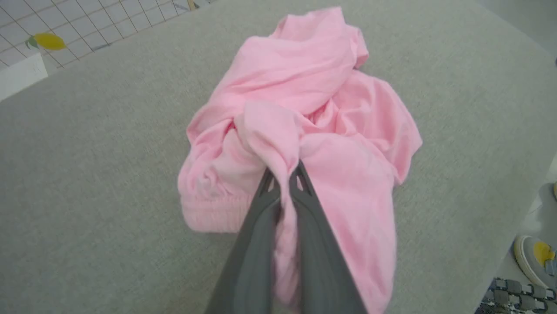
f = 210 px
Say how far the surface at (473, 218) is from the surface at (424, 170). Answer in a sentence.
The distance is about 6.4 cm.
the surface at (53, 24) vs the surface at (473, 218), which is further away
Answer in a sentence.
The surface at (53, 24) is farther.
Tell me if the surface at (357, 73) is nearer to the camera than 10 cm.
Nope.
